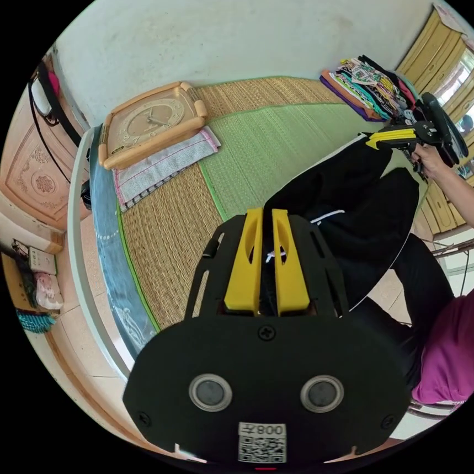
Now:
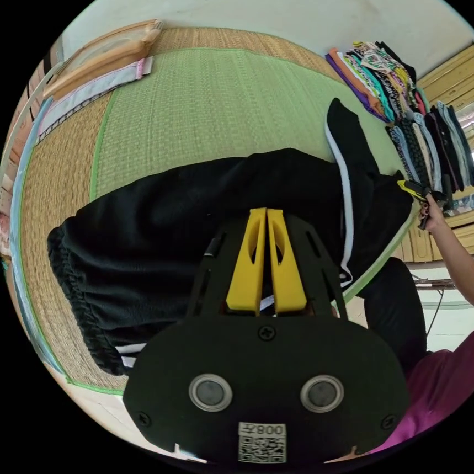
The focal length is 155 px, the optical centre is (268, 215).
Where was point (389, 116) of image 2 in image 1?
[384, 117]
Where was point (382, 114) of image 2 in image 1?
[378, 118]
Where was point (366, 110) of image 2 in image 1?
[366, 120]
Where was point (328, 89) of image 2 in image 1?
[334, 116]
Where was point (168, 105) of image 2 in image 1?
[254, 173]
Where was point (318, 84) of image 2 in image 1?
[327, 117]
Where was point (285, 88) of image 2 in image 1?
[311, 134]
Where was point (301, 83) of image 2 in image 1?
[318, 124]
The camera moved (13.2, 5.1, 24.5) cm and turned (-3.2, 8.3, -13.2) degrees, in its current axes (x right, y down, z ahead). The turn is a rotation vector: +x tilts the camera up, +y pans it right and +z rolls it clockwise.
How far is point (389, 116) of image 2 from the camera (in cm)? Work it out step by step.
In image 1: (384, 117)
Lens distortion: too large to triangulate
Estimated depth ≈ 72.0 cm
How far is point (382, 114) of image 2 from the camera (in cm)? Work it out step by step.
In image 1: (378, 118)
Lens distortion: too large to triangulate
Estimated depth ≈ 70.1 cm
